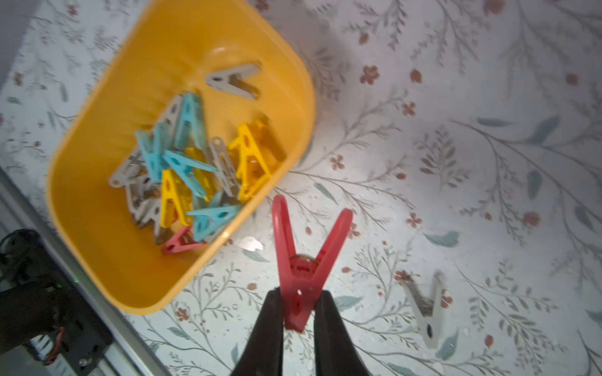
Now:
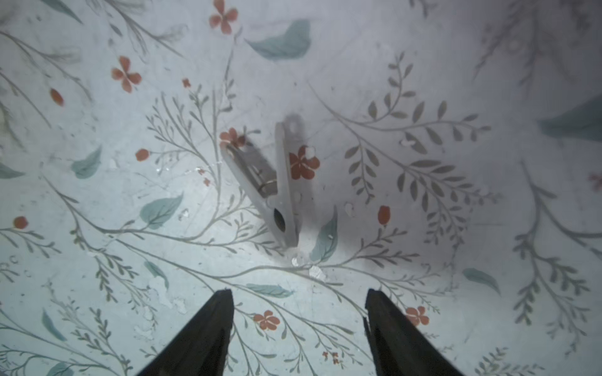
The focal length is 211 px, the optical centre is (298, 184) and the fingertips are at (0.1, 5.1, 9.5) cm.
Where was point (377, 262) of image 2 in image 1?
[481, 370]
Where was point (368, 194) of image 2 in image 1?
[480, 325]
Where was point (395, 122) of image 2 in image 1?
[501, 291]
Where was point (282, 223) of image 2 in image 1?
[430, 333]
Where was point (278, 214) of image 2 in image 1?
[429, 328]
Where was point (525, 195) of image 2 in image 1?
out of view
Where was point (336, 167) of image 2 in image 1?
[462, 305]
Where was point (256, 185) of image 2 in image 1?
[418, 306]
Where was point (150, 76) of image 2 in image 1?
[365, 235]
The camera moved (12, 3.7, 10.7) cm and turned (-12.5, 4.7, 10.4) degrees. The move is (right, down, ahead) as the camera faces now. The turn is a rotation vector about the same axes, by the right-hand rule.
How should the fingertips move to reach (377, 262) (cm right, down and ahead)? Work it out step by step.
Same point in image 1: (481, 370)
Lens distortion: small
With the camera's turn undone = (481, 370) rotated by (12.5, -4.7, -10.4) degrees = (453, 266)
Shift in x = 453 - 377 = 76 px
Pixels from centre = 453 - 298 = 155 px
Depth = (focal length · move right - pixels from centre · move ahead) / shift = (211 · 12 - 155 · 10.7) / 76 = (2532 - 1658.5) / 76 = 873.5 / 76 = 11.5 cm
Right of the camera ≈ 4.3 cm
Down from the camera ≈ 3.9 cm
Offset = (right, down, depth) - fingertips = (4.3, 3.9, 11.5) - (0.1, 5.1, 9.5) = (4.2, -1.2, 2.0) cm
Between the fingers? no
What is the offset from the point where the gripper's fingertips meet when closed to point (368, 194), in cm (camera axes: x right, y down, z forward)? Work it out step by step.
Same point in image 1: (480, 325)
Lens distortion: small
With the camera's turn undone = (480, 325) rotated by (12.5, -4.7, -10.4) degrees = (452, 233)
Shift in x = 452 - 368 = 84 px
Pixels from centre = 452 - 298 = 154 px
Depth = (focal length · move right - pixels from centre · move ahead) / shift = (211 · 12 - 154 · 10.7) / 84 = (2532 - 1647.8) / 84 = 884.2 / 84 = 10.5 cm
Right of the camera = (x - centre x) · depth / focal length = (368 - 298) · 10.5 / 211 = 3.5 cm
Down from the camera = (y - centre y) · depth / focal length = (194 - 184) · 10.5 / 211 = 0.5 cm
Offset = (right, down, depth) - fingertips = (3.5, 0.5, 10.5) - (0.1, 5.1, 9.5) = (3.4, -4.6, 1.0) cm
Between the fingers? no
